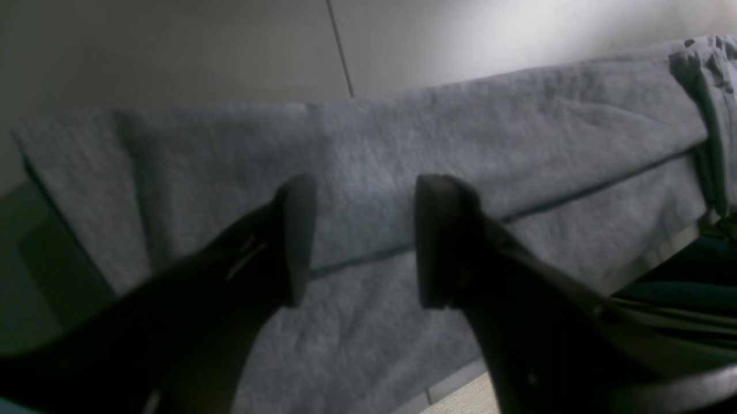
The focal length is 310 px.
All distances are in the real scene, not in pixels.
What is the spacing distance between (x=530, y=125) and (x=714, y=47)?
26.0 centimetres

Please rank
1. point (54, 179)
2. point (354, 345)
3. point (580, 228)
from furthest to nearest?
point (580, 228) > point (354, 345) > point (54, 179)

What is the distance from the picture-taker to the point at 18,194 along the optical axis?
0.361 ft

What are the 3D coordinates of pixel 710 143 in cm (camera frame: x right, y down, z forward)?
(31.6, -6.3, 28.8)

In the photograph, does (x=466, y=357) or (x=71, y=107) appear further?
(x=466, y=357)

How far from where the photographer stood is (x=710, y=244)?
0.792m

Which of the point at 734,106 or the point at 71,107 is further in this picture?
the point at 734,106

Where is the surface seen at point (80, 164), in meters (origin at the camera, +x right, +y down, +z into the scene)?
(-0.092, -0.014, 0.097)

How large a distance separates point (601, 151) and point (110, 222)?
280 millimetres

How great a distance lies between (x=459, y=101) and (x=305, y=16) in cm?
9.2

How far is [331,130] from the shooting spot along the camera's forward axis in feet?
0.465

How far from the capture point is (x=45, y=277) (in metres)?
0.113

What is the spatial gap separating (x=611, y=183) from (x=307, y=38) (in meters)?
0.236

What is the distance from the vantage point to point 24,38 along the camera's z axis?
0.111 meters

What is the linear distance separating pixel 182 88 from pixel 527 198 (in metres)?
0.191

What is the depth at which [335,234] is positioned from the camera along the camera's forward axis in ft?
0.480

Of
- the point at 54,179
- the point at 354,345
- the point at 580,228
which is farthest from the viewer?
the point at 580,228

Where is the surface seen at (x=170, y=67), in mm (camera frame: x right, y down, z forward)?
(-86, -60, 130)

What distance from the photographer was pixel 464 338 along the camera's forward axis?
0.595 feet

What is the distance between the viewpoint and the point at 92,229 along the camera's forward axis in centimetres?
9.8

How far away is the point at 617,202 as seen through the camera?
23.8 centimetres

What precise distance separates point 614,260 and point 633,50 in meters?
0.190

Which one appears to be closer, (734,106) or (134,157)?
(134,157)
